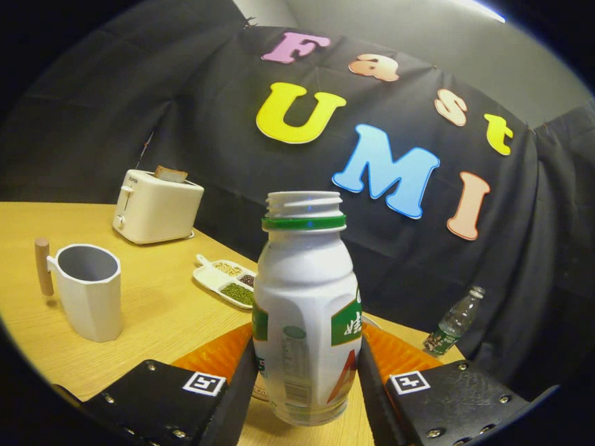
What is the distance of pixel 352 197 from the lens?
0.75 meters

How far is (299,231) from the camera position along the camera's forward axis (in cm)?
9.2

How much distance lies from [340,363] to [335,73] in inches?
41.84

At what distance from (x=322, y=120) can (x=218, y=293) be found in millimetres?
744

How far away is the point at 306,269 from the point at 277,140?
30.91 inches

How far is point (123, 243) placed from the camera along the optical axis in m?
0.38

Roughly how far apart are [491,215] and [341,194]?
651 millimetres

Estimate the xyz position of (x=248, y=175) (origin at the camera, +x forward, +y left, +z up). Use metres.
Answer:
(0.790, 0.176, 0.200)

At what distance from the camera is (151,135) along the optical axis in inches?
30.70

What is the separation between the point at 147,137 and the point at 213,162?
37.5cm

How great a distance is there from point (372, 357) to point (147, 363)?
10.6 cm

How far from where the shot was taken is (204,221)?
81.5cm

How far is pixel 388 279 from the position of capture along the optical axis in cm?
73.9

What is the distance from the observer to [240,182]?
0.79 m

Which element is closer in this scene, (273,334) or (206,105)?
(273,334)

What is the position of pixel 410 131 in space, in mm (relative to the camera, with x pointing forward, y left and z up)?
(724, -424, 410)

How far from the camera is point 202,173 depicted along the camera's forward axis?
0.81 metres

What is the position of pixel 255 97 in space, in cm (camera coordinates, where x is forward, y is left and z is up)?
(78.1, 17.9, 59.3)

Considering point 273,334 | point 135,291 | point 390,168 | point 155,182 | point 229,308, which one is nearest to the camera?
point 273,334

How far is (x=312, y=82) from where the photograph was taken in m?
0.76

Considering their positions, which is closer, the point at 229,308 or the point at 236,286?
the point at 229,308

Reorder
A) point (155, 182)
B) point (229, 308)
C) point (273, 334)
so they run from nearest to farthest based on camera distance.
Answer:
1. point (273, 334)
2. point (229, 308)
3. point (155, 182)

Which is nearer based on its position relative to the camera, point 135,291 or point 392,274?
point 135,291
